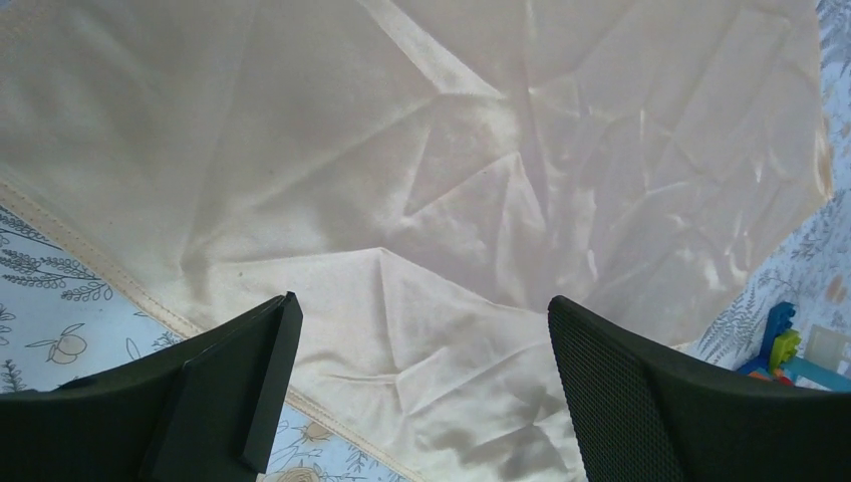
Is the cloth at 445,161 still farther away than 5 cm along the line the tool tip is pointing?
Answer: yes
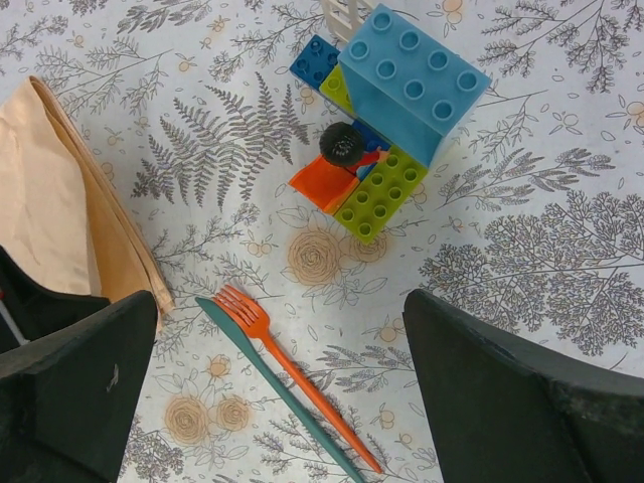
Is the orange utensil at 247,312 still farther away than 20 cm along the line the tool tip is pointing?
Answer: no
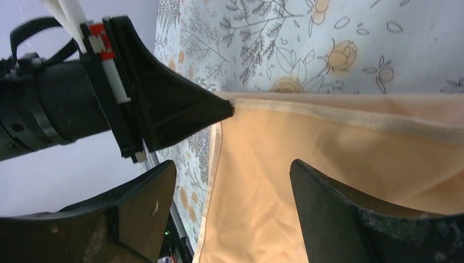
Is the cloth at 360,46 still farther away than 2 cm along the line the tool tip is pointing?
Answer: yes
